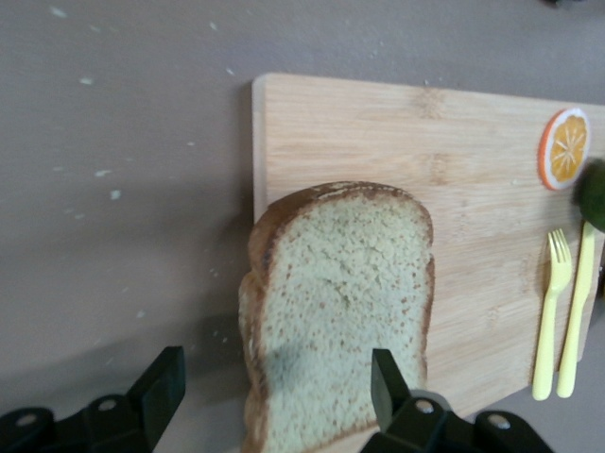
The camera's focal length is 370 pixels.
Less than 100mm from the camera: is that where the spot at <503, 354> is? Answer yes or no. No
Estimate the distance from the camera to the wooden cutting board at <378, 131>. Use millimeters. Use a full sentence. The distance from the camera to the wooden cutting board at <378, 131> is 193mm.
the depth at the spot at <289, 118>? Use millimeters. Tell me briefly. The camera depth at the spot at <289, 118> is 171mm.
